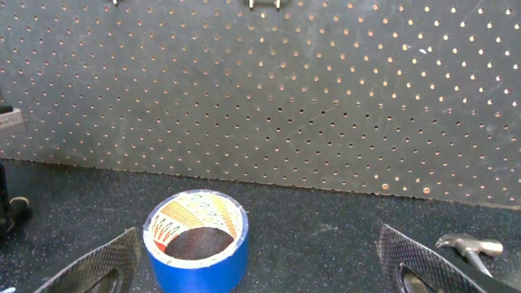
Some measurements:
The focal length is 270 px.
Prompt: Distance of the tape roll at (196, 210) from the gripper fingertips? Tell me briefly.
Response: Roughly 0.193 meters.

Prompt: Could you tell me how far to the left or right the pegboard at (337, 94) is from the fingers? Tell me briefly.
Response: 0.085 meters to the right or so.

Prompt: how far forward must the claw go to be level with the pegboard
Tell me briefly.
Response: 0.224 meters ahead.

